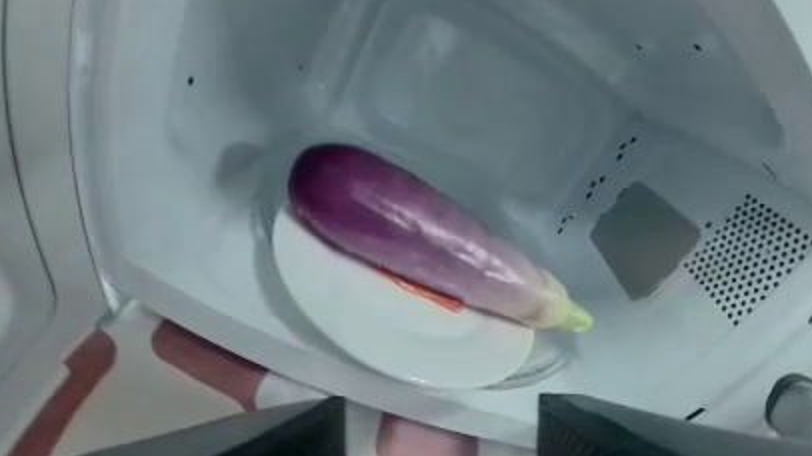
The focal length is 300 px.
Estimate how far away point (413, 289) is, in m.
0.152
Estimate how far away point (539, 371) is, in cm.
17.2
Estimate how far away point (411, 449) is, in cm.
15.2
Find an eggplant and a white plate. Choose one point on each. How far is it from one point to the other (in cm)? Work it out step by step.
Eggplant: pixel (375, 211), depth ≈ 12.6 cm
White plate: pixel (403, 335), depth ≈ 13.7 cm
Difference in the image plane ≈ 5.7 cm
Depth difference = 13.7 - 12.6 = 1.1 cm
Distance = sqrt(difference in the image plane^2 + depth difference^2) = sqrt(5.7^2 + 1.1^2) = 5.8 cm
